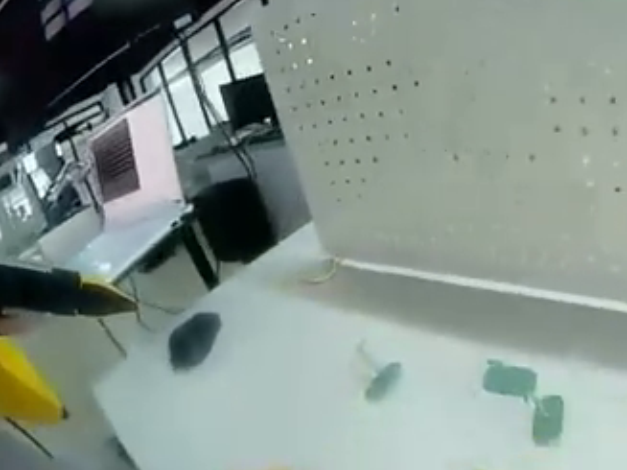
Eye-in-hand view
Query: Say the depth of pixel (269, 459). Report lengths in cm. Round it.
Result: 31
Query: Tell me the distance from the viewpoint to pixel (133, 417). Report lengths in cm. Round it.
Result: 42
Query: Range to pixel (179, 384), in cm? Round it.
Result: 45
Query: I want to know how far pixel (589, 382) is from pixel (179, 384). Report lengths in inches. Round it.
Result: 17
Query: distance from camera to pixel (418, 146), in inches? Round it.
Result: 16
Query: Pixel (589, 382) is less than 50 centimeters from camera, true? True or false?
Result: True
